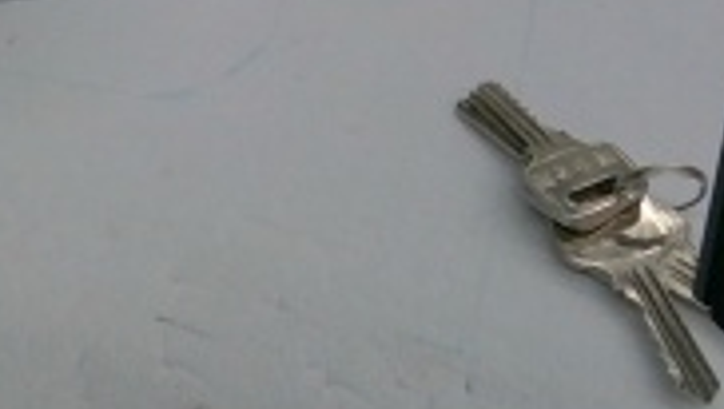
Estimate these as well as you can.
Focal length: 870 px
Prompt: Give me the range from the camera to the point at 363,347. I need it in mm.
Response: Approx. 192 mm.

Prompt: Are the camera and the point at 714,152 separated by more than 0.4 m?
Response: No.

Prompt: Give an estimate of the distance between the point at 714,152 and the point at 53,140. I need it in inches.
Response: Approx. 6.7 in.

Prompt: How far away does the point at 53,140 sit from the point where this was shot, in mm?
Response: Approx. 224 mm.

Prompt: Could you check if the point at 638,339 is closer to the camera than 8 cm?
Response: No.

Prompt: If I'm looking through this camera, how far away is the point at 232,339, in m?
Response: Approx. 0.191 m.

